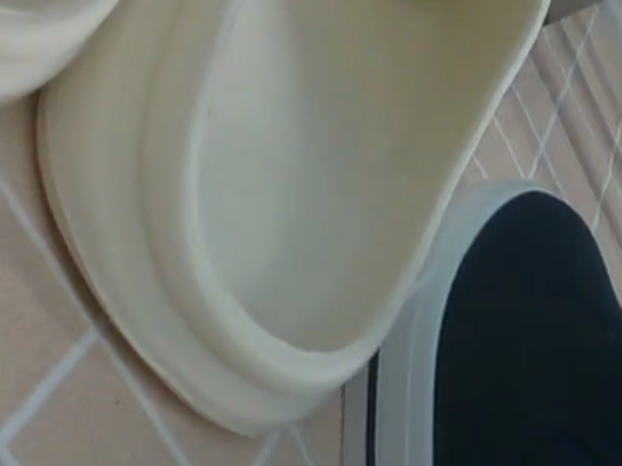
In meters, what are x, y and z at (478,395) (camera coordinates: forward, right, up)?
(0.350, 0.041, -0.040)

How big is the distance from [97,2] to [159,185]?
3.5cm

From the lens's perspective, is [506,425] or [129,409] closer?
[129,409]

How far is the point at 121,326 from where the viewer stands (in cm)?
28.0

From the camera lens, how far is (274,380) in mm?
289

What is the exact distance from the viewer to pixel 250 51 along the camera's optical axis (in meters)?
0.343

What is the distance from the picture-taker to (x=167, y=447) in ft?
0.967

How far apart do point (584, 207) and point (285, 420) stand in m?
0.320

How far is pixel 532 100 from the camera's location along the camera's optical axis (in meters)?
0.590

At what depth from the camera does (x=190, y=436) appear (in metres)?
0.302

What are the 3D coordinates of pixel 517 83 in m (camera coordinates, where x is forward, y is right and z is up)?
(0.582, 0.084, 0.061)

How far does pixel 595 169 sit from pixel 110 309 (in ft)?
1.290

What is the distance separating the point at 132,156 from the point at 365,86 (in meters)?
0.123

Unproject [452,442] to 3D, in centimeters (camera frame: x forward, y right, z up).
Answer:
(33.8, 3.3, -5.0)

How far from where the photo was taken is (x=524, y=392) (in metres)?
0.354

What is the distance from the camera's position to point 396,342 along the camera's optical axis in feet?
1.185

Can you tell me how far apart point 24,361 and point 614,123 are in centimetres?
48.1

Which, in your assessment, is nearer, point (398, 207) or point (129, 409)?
point (129, 409)

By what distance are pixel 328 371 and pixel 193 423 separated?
0.099 ft

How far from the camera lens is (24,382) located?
0.265 metres
